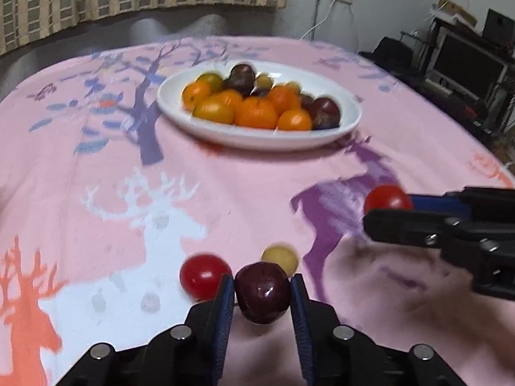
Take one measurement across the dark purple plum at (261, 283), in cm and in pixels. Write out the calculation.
True span ~ 2.9 cm
Opposite edges: (257, 261), (270, 323)
Apparent span = sqrt((270 - 257)**2 + (323 - 261)**2) = 63 px
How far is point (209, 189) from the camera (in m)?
0.216
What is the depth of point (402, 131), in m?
0.342
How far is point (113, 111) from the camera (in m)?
0.297
